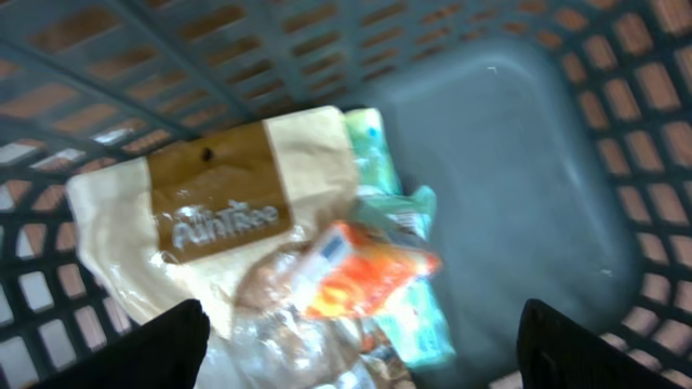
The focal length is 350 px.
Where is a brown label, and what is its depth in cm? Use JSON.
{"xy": [220, 204], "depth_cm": 19.9}
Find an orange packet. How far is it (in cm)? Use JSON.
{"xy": [363, 260], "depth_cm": 18.2}
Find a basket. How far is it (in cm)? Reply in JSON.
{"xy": [530, 91], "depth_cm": 26.6}
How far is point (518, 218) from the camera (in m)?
0.272
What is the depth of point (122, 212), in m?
0.200
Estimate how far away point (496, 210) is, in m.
0.272
